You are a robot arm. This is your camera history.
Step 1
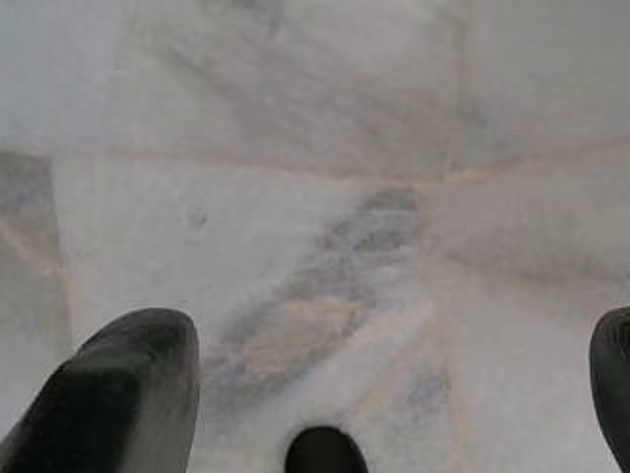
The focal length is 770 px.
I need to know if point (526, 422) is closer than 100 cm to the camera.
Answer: Yep.
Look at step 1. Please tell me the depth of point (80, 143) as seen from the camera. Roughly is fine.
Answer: ~72 cm.
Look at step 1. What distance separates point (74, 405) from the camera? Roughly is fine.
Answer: ~7 cm.
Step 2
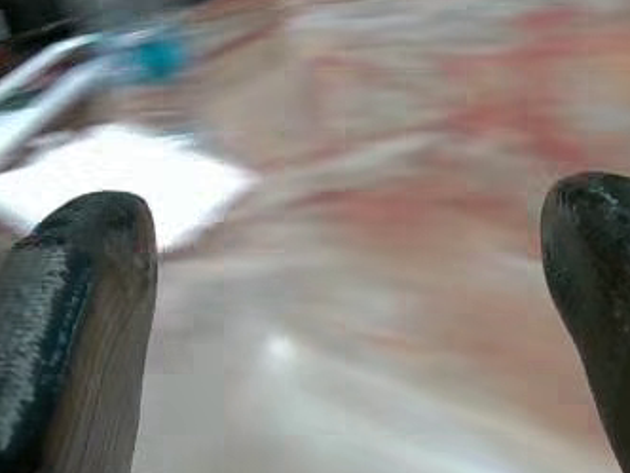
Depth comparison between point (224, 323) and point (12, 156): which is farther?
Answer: Point (12, 156).
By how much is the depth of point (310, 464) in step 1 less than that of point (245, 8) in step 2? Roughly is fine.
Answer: 11 cm.
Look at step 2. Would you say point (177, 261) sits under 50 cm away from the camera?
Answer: Yep.
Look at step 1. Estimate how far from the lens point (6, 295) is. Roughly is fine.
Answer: ~70 cm.
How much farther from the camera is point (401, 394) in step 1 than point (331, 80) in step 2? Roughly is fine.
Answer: 15 cm.
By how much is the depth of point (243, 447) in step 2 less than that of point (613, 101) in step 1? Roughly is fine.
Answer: 47 cm.
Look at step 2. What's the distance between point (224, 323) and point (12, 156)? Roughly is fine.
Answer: ~17 cm.
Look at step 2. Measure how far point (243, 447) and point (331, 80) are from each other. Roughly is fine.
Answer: ~33 cm.
